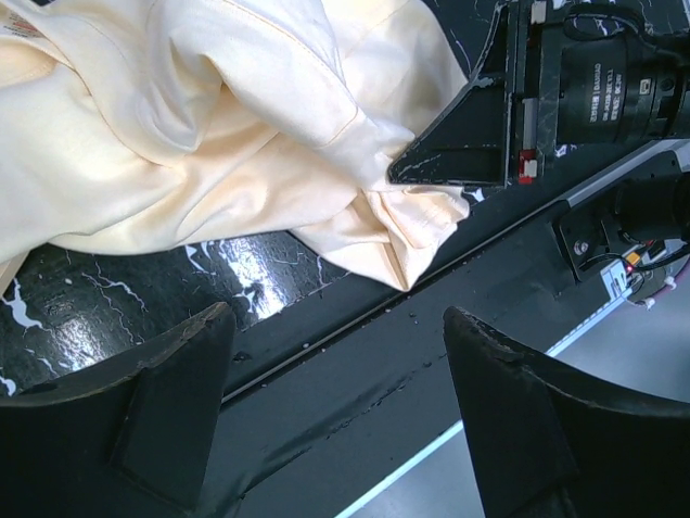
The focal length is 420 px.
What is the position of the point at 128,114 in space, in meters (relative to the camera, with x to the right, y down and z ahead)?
(-0.113, -0.075, 0.220)

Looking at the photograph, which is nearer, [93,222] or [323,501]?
[93,222]

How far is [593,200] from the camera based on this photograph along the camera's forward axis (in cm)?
42.4

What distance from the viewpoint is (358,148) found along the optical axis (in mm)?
229

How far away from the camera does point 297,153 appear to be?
0.923 ft

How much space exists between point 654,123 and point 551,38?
0.073m

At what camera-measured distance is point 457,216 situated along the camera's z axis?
34.1 centimetres

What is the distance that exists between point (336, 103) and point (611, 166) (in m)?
0.388

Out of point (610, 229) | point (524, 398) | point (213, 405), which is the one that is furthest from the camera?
point (610, 229)

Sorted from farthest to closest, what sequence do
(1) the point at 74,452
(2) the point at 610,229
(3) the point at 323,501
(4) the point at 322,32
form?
(2) the point at 610,229 → (3) the point at 323,501 → (4) the point at 322,32 → (1) the point at 74,452

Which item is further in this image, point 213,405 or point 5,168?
point 5,168

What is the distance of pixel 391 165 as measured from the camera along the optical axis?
0.276 m

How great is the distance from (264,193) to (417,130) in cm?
12.1

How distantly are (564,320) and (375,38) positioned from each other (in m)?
0.316

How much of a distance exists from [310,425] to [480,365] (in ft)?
0.767

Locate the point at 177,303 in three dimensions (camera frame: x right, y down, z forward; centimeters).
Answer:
(-11.5, 3.0, 28.9)

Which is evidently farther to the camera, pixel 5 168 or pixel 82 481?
pixel 5 168

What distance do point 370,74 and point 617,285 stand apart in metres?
0.356

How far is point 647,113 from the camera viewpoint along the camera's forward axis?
21.9 cm

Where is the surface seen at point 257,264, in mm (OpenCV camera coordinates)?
(-64, 4, 310)

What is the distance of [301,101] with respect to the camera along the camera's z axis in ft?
0.606

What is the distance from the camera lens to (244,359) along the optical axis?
307mm

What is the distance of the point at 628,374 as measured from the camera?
45.0 centimetres
